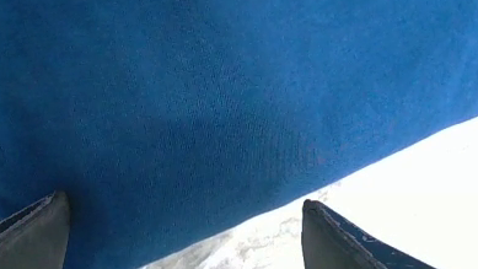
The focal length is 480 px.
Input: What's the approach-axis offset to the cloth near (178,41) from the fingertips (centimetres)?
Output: 4.5cm
